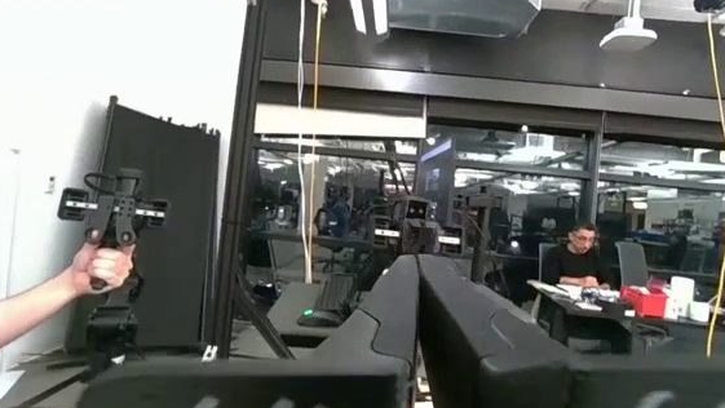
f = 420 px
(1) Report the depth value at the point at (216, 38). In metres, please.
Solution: Looks like 4.01m.
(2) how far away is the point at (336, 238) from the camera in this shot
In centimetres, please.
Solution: It's about 439cm away.
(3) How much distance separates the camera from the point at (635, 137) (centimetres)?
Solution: About 422cm.
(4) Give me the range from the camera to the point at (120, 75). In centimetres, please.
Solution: 326cm.
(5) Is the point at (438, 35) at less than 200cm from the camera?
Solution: Nope.
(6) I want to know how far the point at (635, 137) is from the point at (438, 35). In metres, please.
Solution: roughly 2.31m
